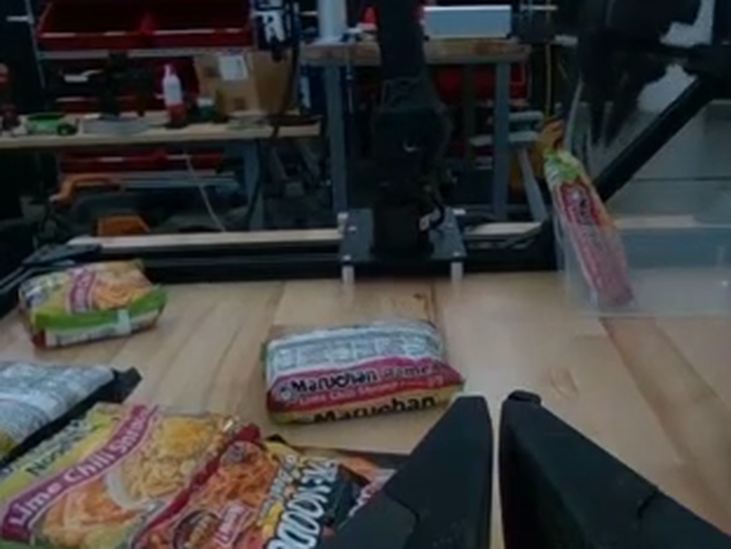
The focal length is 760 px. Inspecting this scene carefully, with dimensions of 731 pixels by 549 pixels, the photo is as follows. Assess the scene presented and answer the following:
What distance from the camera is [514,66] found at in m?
2.649

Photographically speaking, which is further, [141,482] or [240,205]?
[240,205]

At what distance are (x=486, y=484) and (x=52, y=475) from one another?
36.3cm

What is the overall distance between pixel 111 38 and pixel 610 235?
3.399 metres

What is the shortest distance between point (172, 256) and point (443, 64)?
200.4 centimetres

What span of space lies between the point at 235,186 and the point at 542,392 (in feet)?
9.187

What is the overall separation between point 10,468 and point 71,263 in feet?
1.481

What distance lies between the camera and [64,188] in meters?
2.911

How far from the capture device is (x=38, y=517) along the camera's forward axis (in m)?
0.360

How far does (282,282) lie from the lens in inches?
30.26

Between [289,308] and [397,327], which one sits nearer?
[397,327]

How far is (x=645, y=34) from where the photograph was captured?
0.597 m

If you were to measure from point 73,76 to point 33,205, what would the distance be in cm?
69.2

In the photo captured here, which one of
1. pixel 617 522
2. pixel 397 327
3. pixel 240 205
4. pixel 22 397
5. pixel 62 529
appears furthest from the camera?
pixel 240 205

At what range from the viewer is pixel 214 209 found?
3.181 meters

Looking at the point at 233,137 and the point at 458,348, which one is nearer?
the point at 458,348

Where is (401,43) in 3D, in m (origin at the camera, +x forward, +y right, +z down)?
(0.708, 0.035, -0.212)

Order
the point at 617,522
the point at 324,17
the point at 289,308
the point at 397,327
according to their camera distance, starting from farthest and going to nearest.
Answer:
1. the point at 324,17
2. the point at 289,308
3. the point at 397,327
4. the point at 617,522

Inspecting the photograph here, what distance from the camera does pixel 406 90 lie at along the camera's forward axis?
71.5 cm

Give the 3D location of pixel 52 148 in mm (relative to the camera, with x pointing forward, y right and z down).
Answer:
(2811, -1097, -440)

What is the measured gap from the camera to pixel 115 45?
358.5 centimetres

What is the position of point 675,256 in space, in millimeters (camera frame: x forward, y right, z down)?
(623, 264, -15)

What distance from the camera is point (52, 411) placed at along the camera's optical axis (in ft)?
1.517
